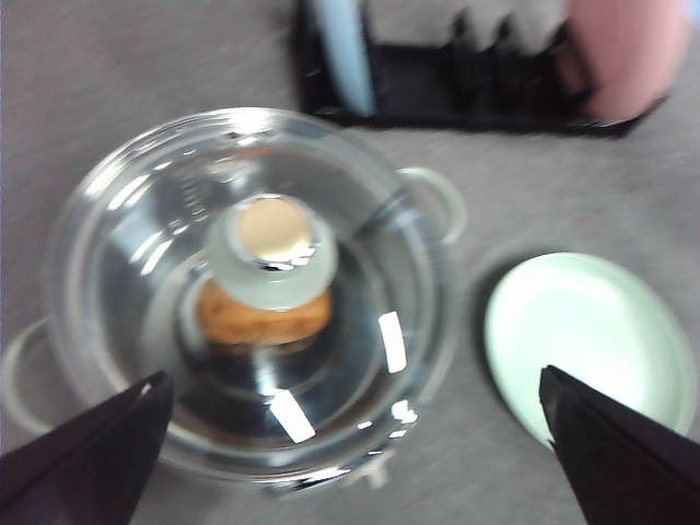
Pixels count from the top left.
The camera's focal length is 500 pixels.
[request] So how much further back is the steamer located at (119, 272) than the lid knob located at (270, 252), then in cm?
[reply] 6.8 cm
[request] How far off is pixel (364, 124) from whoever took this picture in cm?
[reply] 54.5 cm
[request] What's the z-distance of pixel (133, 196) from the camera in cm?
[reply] 32.2 cm
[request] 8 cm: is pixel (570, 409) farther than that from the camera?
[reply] yes
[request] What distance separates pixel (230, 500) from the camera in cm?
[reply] 37.7 cm
